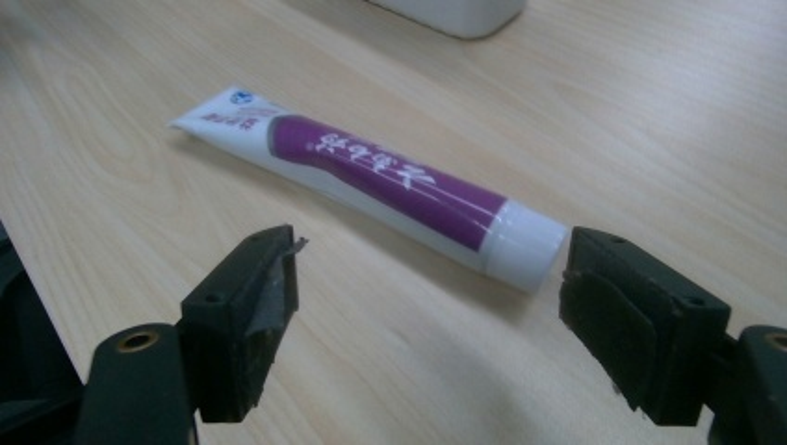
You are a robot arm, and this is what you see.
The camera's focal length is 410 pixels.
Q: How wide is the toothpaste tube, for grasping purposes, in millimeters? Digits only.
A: 26
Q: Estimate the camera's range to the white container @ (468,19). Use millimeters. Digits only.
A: 237
